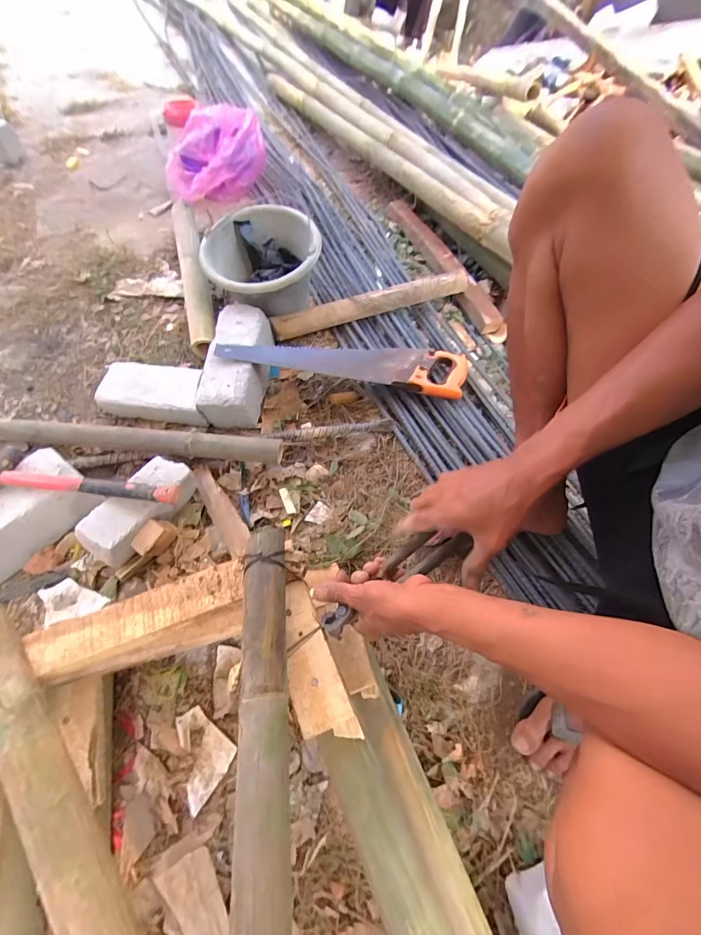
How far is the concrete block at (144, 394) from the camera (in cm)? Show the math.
Opposite edges: (97, 406), (205, 418)
True size: about 22.3 cm
Size in pixels = sqrt((205 - 97)^2 + (418 - 406)^2) = 109 px
Focal length: about 390 px
Depth = focal length * true size / size in pixels = 390 * 22.3 / 109 = 79.8 cm
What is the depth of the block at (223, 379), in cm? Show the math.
Opposite edges: (253, 307), (221, 429)
True size: about 26.7 cm
Size in pixels = sqrt((253 - 221)^2 + (429 - 307)^2) = 126 px
Depth = focal length * true size / size in pixels = 390 * 26.7 / 126 = 82.6 cm
